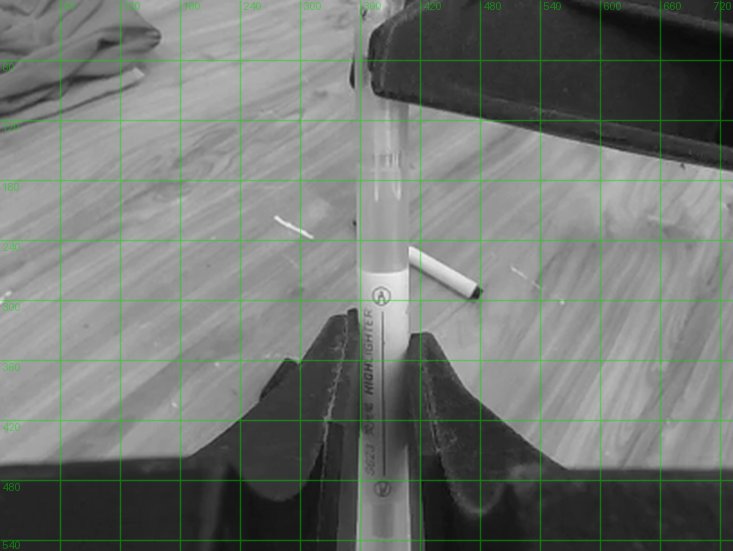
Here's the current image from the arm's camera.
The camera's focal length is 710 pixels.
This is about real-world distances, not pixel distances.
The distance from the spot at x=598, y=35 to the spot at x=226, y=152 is 34.5 cm.
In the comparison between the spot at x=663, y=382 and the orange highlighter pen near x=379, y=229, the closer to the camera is the orange highlighter pen near x=379, y=229.
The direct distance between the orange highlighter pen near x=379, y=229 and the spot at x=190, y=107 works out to 36.6 cm.
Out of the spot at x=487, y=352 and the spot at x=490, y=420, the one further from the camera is the spot at x=487, y=352.
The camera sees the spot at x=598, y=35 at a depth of 12.4 cm.
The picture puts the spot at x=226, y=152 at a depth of 44.2 cm.
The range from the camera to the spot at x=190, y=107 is 45.8 cm.
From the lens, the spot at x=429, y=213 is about 45.4 cm away.
